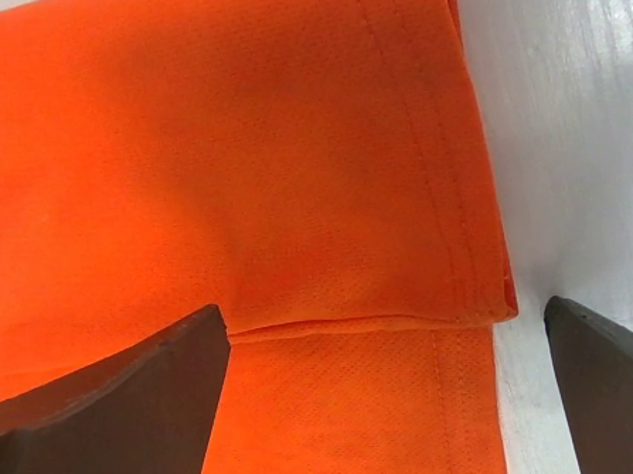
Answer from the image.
Measured at the fingertips, my distance to the orange cloth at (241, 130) is 6cm.
